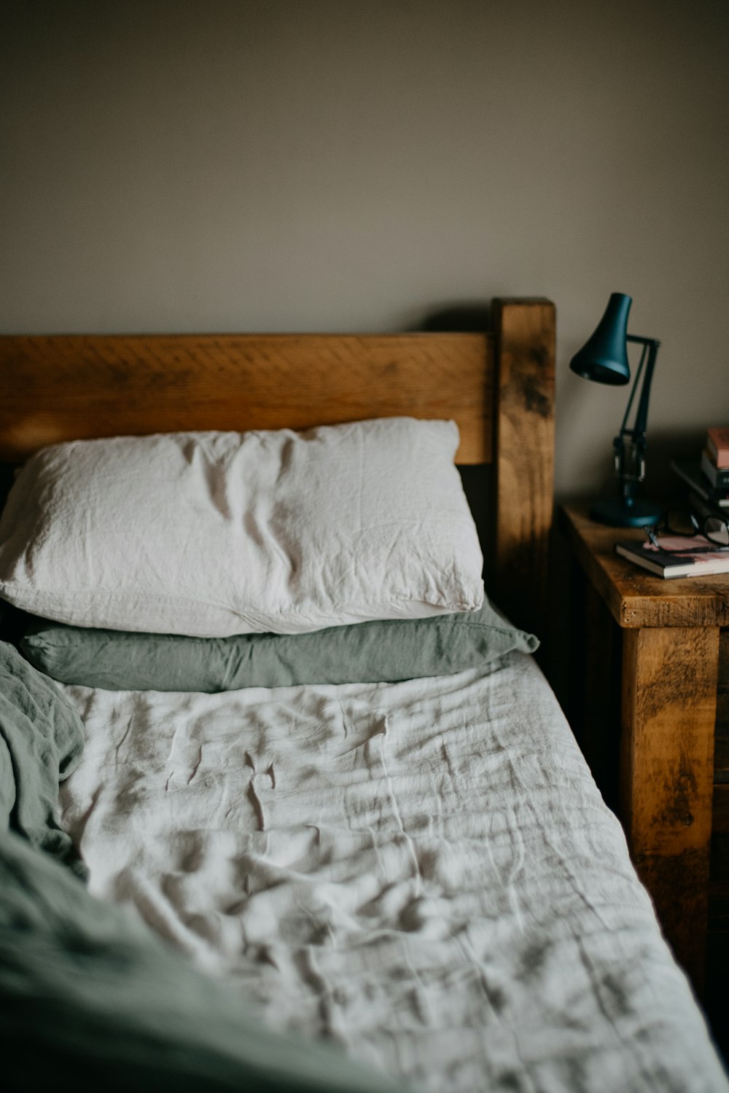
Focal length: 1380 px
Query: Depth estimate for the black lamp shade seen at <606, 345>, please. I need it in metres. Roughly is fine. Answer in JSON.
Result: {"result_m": 2.1}
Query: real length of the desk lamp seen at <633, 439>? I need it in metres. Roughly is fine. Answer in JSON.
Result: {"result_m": 0.4}
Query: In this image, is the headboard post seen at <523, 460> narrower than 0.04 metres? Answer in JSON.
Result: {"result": false}
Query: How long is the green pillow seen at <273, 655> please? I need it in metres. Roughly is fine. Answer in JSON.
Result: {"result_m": 0.7}
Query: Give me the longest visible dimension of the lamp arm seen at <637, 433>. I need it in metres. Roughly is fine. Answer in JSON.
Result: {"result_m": 0.3}
